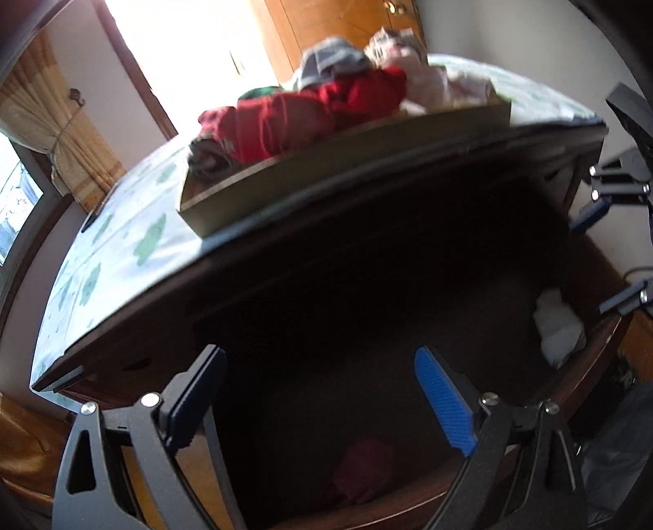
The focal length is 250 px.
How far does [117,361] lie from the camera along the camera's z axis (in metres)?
0.175

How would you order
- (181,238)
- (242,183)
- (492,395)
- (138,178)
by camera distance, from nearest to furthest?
1. (492,395)
2. (242,183)
3. (181,238)
4. (138,178)

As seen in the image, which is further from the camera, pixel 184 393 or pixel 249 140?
pixel 249 140

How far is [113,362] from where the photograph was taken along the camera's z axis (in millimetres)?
174

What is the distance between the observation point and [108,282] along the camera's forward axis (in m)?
0.186

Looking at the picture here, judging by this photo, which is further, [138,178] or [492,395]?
[138,178]

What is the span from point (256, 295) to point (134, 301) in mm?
101

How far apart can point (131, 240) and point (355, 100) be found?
258 millimetres

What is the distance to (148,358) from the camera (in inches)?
7.43

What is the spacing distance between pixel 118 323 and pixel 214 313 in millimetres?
85

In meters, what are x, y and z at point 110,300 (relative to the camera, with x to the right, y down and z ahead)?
(-0.189, 0.019, 0.167)

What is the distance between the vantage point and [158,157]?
1.406 ft

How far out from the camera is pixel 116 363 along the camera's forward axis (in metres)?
0.176

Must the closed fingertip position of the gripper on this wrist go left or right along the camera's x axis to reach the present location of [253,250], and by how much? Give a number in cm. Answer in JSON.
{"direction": "left", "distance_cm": 4.0}

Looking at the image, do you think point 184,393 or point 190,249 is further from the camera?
point 190,249

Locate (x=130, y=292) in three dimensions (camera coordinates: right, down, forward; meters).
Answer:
(-0.154, 0.011, 0.161)

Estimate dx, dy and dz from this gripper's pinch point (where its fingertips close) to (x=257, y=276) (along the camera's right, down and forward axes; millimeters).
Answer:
(-41, -37, 32)

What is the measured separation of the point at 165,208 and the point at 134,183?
0.925 ft

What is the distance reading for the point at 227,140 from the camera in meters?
0.161

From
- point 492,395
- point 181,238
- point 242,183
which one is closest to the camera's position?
point 492,395

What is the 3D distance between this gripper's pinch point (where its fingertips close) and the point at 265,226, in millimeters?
79

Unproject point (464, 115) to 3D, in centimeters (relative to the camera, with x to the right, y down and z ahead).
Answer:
(11.0, -12.4, 13.5)

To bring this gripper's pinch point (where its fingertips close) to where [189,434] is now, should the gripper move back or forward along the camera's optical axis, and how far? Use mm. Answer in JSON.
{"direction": "back", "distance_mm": 67}

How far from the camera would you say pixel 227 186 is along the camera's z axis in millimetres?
136

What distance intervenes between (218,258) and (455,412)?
0.150 m

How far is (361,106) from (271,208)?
9.6 cm

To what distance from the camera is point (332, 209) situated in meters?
0.151
